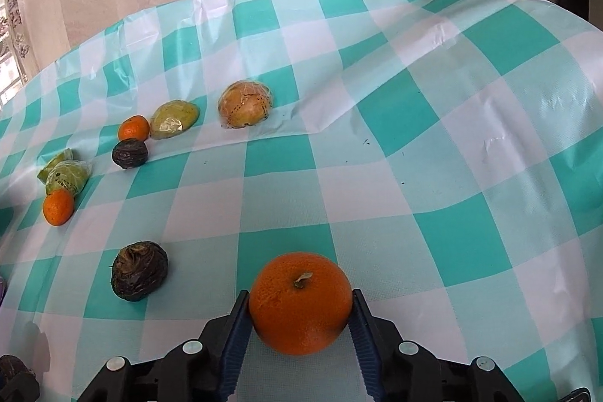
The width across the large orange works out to 4.2 centimetres.
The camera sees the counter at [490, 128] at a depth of 12.5 centimetres.
